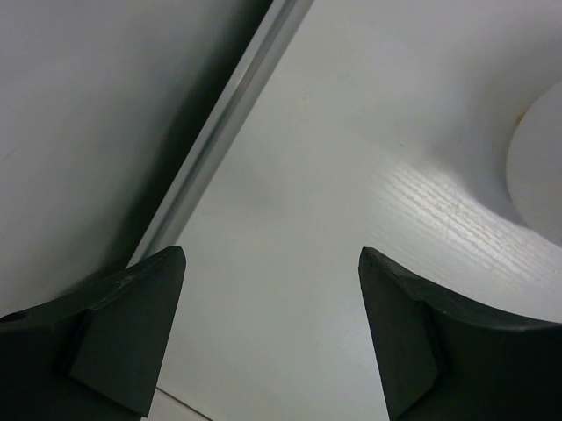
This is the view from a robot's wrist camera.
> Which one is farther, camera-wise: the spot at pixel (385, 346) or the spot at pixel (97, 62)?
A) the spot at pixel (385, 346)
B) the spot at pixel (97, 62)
B) the spot at pixel (97, 62)
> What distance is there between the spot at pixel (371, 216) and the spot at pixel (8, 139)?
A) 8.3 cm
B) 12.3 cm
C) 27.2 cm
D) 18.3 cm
C) 27.2 cm
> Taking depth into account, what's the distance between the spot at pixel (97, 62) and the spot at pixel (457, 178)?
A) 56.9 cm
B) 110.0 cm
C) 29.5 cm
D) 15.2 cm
C) 29.5 cm
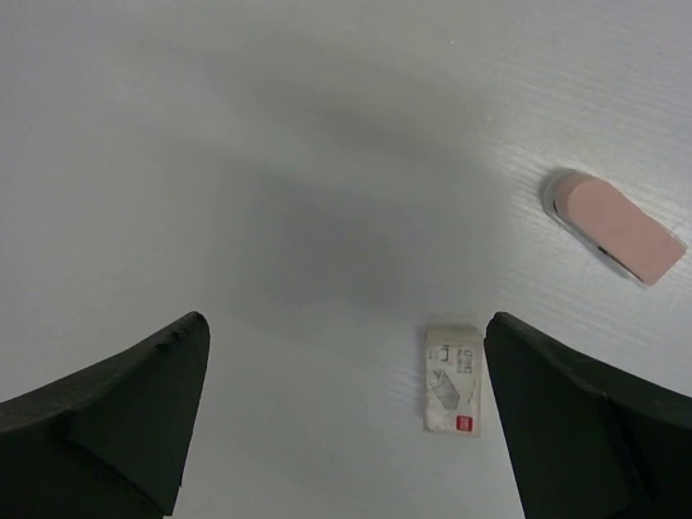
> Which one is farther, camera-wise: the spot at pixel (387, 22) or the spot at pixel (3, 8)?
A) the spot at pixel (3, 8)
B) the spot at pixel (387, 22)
A) the spot at pixel (3, 8)
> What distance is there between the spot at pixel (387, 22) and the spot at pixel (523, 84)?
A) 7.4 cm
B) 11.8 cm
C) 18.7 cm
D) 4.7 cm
A) 7.4 cm
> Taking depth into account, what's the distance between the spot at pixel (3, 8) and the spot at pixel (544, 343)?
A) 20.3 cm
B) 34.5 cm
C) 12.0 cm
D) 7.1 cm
B) 34.5 cm
